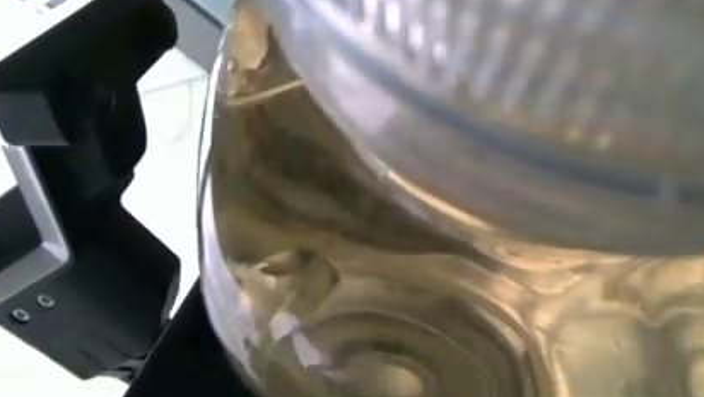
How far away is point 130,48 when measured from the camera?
0.860ft

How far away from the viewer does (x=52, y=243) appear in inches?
10.73

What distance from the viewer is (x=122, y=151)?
267 mm

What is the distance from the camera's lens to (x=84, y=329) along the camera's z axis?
304mm

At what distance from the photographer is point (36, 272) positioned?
0.925 feet

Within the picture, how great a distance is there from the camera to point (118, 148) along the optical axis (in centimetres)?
26.4

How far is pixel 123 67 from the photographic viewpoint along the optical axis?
0.844ft

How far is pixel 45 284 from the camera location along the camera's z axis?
28.4cm

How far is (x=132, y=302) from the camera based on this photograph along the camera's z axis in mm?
302
